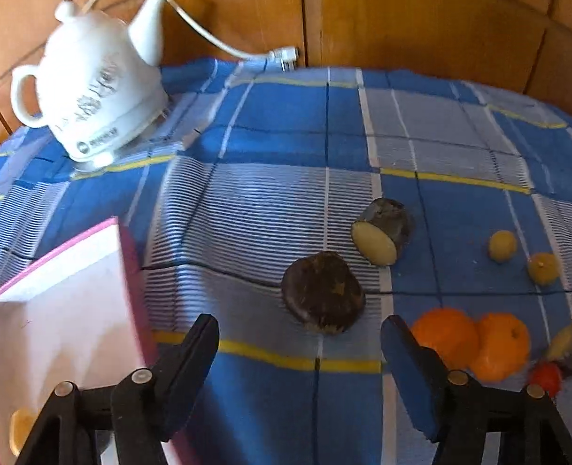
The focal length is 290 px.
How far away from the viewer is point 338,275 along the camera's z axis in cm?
15.6

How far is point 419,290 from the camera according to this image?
171 millimetres

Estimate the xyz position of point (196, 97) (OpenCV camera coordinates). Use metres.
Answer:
(-0.120, -0.180, 0.342)

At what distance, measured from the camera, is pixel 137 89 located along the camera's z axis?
0.829 ft

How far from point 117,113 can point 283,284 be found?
10.04 inches

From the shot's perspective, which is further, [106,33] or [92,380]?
[106,33]

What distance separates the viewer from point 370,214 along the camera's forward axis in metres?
0.17

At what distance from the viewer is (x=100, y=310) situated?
0.573ft

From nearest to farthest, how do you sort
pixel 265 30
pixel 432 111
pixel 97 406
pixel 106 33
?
pixel 97 406 → pixel 106 33 → pixel 432 111 → pixel 265 30

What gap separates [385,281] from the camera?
0.582ft

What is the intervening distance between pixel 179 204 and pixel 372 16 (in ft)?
1.17

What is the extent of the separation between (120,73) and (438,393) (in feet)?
1.11

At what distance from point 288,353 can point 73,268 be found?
0.19m

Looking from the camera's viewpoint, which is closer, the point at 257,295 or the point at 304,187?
the point at 257,295

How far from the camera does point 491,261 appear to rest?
17.8cm

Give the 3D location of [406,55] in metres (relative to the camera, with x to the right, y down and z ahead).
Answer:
(0.177, -0.269, 0.346)

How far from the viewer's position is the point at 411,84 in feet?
1.05

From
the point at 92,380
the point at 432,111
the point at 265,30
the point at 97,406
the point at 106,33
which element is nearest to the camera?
the point at 97,406

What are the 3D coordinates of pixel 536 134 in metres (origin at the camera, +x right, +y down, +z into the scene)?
(0.339, -0.139, 0.265)

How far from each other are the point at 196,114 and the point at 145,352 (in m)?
0.27

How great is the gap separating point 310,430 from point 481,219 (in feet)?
0.67

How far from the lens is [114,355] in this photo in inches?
6.10

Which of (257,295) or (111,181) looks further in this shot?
(111,181)
